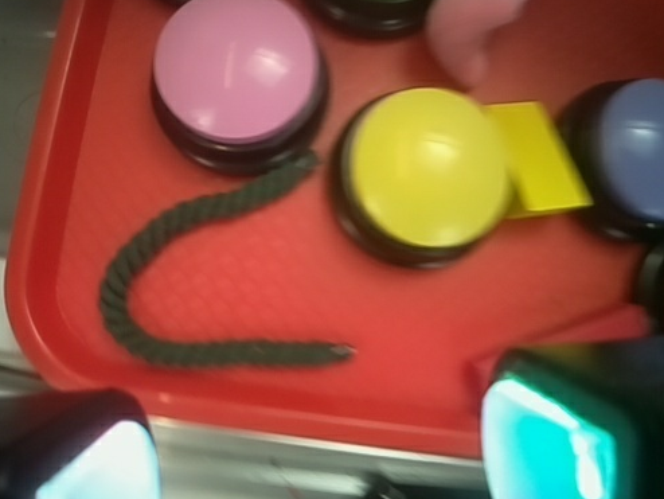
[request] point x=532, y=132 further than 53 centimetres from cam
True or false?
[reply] False
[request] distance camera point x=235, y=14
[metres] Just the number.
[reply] 0.194
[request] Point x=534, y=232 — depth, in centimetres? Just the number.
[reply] 22.5
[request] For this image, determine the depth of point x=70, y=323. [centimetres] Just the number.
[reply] 19.9
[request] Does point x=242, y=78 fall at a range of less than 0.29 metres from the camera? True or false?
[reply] True
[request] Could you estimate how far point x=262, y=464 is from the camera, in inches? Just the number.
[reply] 7.9
